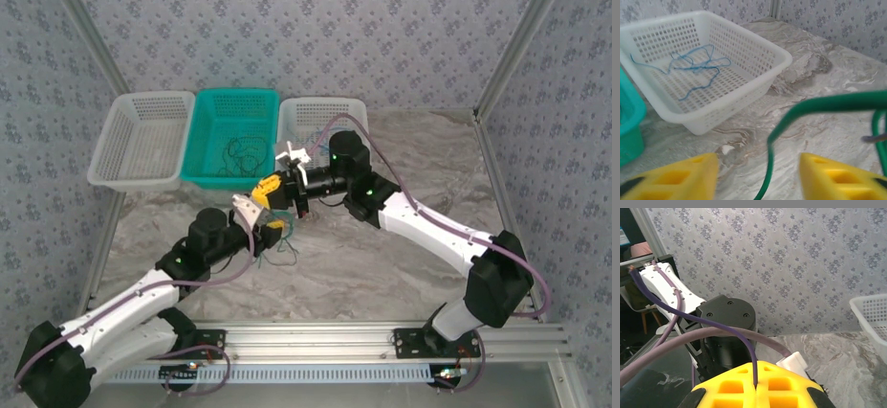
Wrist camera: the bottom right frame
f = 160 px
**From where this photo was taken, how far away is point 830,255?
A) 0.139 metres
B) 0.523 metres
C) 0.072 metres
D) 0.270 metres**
B) 0.523 metres

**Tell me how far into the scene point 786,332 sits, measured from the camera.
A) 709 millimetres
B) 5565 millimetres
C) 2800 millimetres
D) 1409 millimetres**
A) 709 millimetres

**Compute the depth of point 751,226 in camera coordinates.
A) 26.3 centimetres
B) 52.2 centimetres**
B) 52.2 centimetres

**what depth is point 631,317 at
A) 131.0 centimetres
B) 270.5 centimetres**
B) 270.5 centimetres

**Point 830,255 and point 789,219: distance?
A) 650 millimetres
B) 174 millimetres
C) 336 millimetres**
B) 174 millimetres

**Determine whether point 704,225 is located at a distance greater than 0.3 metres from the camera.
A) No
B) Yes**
B) Yes

